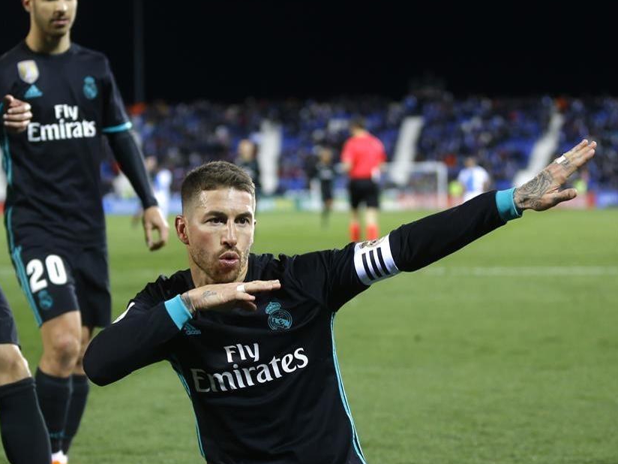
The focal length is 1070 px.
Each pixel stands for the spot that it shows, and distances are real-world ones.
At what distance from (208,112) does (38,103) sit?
4604 cm

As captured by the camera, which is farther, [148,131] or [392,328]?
[148,131]

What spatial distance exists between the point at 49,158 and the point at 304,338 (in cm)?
236

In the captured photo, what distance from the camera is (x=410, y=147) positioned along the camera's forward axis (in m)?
47.1

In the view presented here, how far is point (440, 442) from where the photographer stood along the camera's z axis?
17.2 ft

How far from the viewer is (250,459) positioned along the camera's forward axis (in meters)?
2.95

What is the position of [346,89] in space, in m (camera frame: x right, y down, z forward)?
(2.06, -7.75, 58.51)

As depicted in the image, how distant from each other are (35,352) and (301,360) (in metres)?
5.61

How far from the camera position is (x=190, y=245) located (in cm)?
296

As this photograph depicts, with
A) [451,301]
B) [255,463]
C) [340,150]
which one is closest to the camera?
[255,463]

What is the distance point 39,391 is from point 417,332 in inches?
191

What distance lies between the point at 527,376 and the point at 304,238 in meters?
13.0

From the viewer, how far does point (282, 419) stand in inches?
116

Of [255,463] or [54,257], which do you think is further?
[54,257]

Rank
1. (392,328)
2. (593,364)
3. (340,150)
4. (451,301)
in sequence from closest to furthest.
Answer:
(593,364) < (392,328) < (451,301) < (340,150)

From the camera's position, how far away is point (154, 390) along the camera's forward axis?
22.1 ft

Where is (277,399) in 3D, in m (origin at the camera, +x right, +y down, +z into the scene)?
(-0.09, 0.46, 2.96)

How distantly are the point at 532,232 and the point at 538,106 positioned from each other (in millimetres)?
27831

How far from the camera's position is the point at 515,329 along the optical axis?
906cm

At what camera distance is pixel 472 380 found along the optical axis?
22.5 feet

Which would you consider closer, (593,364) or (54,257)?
(54,257)

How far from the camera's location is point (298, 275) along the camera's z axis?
305 centimetres

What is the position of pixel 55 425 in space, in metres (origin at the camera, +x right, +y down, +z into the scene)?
(-1.11, 0.85, 4.70)
